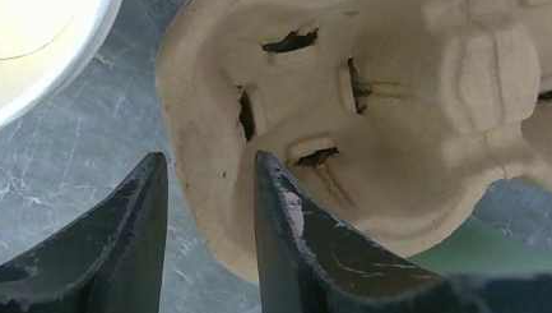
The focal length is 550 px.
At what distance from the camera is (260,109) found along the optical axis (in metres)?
0.21

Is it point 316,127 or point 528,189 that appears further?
point 528,189

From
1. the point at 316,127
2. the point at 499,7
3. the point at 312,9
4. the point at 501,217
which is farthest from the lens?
the point at 501,217

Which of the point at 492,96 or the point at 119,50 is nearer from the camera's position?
the point at 492,96

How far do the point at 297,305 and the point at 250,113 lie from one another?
140 mm

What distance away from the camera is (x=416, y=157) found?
206 millimetres

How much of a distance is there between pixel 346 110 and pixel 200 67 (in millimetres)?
77

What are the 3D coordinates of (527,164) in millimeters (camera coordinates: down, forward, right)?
(2, 200, 85)

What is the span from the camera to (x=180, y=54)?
0.16 metres

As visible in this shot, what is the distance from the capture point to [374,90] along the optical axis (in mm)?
213

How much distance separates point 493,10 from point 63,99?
6.69 inches

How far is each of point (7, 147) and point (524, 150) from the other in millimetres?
202

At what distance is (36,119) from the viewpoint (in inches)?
8.86

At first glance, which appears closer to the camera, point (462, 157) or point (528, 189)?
point (462, 157)

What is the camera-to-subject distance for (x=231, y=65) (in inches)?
7.90

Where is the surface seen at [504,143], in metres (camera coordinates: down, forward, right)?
(-0.005, 0.202, 0.079)

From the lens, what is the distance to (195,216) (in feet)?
0.56

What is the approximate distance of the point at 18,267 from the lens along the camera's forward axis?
0.08 metres

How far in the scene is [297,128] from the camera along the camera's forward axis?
21.7 cm

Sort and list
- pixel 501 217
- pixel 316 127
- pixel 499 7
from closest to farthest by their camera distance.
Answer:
pixel 499 7 < pixel 316 127 < pixel 501 217

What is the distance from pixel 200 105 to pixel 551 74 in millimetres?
157

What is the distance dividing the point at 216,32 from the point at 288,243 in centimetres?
9.0

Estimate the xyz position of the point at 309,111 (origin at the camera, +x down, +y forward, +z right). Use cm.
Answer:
(-1.8, 21.7, 1.2)
